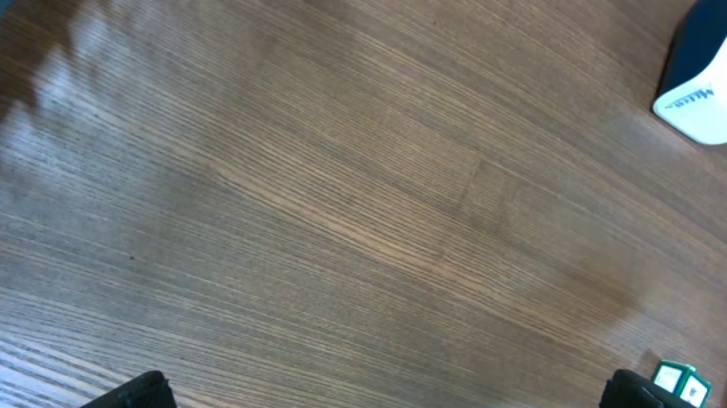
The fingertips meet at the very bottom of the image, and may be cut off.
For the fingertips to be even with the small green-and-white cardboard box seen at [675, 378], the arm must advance 0.20 metres.
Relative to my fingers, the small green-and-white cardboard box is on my right.
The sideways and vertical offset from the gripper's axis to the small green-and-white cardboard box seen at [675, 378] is 0.24 metres to the right and 0.19 metres down.
